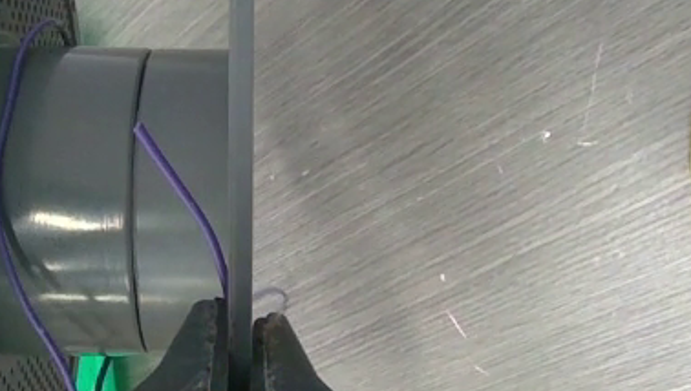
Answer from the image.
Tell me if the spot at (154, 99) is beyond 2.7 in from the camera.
yes

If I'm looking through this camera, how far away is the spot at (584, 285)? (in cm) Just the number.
37.6

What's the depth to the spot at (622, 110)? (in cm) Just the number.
35.5

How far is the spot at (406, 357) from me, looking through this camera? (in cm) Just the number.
42.3

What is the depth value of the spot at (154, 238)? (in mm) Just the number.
161

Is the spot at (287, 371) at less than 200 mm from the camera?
yes

